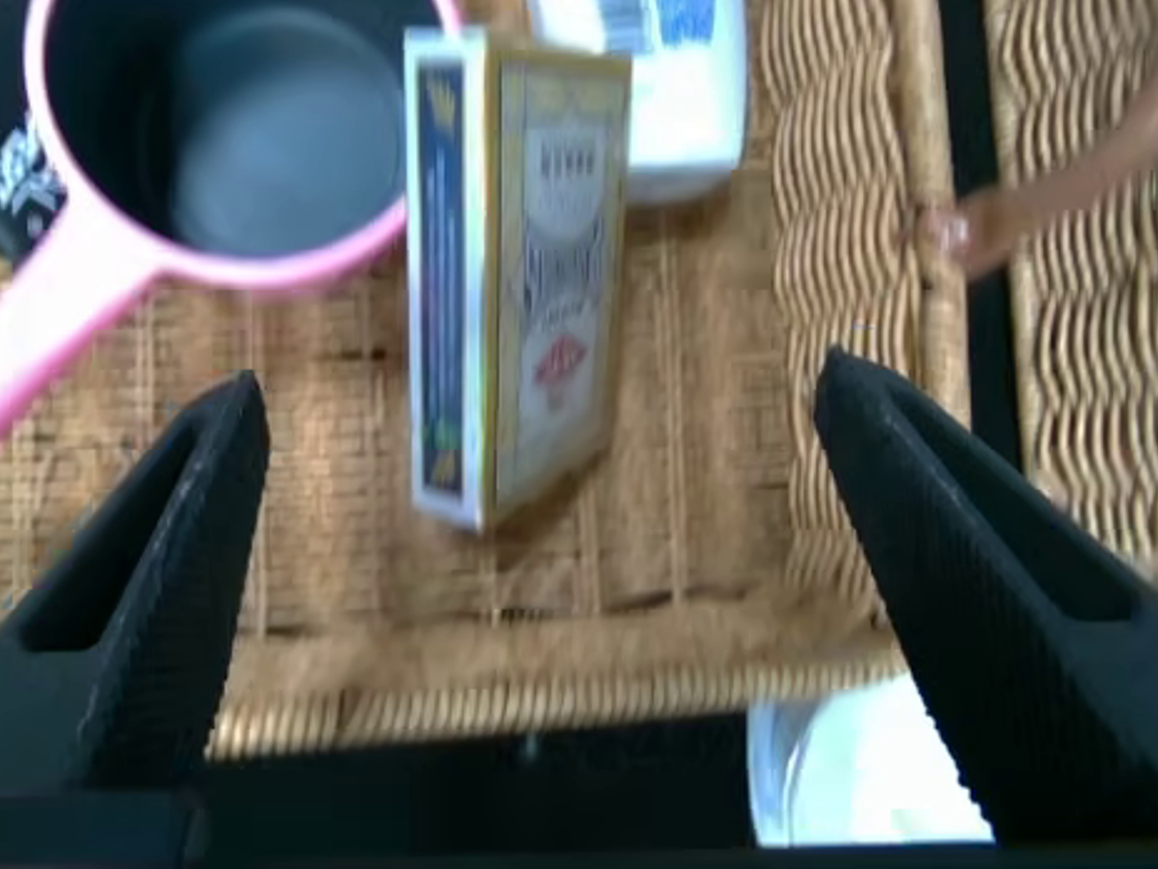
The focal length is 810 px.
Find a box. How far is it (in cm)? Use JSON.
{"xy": [517, 106], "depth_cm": 14.9}
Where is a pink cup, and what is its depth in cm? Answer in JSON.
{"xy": [210, 78], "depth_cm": 18.9}
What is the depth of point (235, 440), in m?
0.107
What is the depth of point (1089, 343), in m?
0.229
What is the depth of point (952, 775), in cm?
20.4
